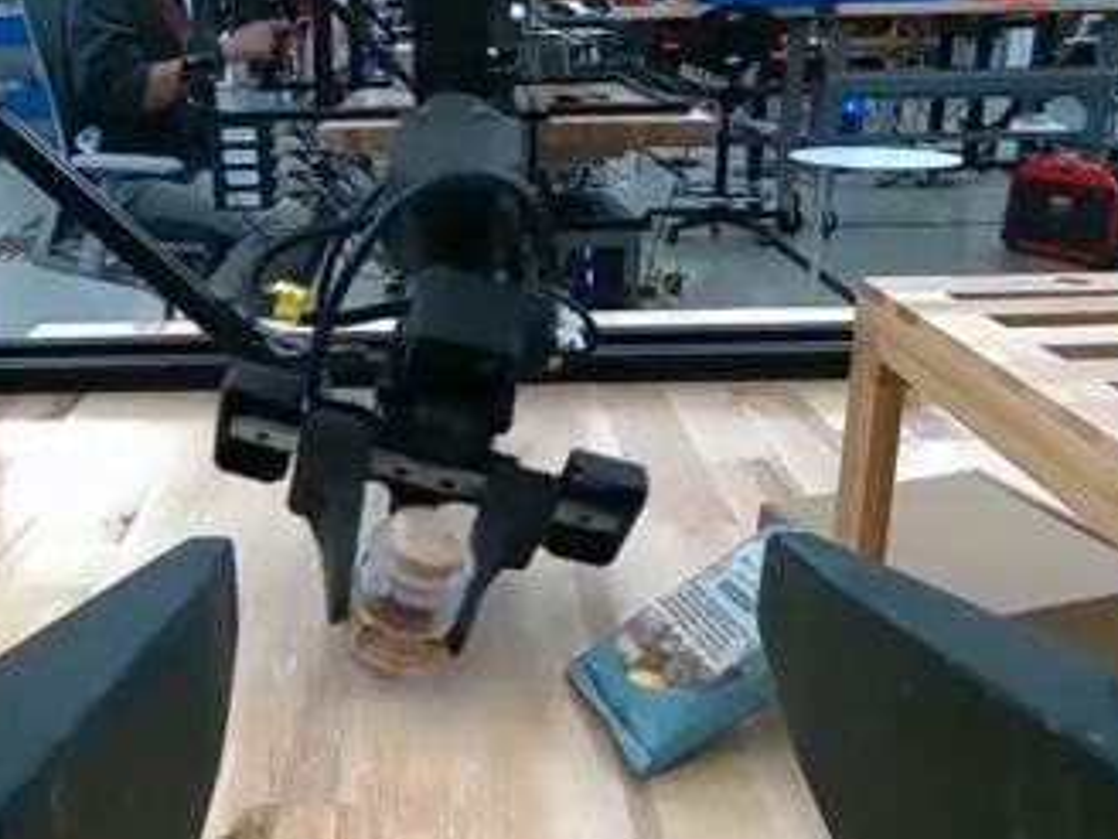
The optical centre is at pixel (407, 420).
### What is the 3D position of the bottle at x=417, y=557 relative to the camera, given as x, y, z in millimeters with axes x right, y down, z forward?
(5, 50, 399)

